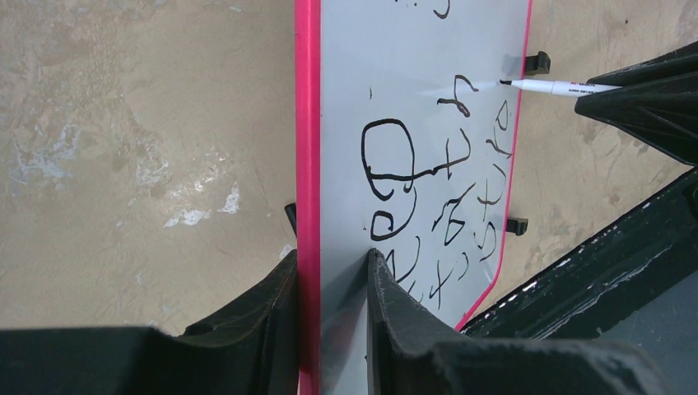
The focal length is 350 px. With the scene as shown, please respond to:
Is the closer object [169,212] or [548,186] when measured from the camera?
[169,212]

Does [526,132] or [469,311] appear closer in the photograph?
[469,311]

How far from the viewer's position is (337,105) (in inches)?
4.62

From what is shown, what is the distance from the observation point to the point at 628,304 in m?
0.41

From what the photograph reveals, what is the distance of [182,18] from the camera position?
27.9 centimetres

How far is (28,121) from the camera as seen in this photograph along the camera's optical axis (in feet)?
0.91

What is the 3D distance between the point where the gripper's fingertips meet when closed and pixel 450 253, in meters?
0.11

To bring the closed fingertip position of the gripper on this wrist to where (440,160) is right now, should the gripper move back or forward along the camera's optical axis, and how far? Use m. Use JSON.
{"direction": "forward", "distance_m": 0.044}

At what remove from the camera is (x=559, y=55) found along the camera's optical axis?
1.118 feet

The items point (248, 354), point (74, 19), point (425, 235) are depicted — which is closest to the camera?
point (248, 354)

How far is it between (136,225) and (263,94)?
160mm

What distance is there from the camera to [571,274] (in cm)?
39.4

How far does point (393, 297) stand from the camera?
0.10m

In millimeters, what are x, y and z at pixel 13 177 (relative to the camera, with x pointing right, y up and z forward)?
(-276, 19, 283)

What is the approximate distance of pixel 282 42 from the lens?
11.63 inches

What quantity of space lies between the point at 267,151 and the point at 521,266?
0.29 m

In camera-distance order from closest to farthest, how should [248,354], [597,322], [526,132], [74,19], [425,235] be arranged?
[248,354]
[425,235]
[74,19]
[526,132]
[597,322]

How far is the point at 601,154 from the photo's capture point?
372 mm

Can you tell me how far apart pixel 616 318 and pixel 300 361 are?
44.6cm

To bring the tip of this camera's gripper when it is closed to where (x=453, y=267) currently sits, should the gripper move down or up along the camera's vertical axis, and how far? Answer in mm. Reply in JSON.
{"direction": "down", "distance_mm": 21}

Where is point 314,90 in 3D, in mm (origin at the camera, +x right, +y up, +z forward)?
(-12, 33, 108)

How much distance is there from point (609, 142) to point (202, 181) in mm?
410

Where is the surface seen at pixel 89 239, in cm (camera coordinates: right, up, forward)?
(-22.9, -3.3, 30.2)

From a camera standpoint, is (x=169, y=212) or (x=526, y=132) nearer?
(x=169, y=212)

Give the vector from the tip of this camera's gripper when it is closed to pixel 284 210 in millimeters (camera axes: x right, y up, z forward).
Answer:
(-57, 16, 177)

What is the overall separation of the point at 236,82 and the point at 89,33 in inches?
4.47

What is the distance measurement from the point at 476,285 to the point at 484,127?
0.13m
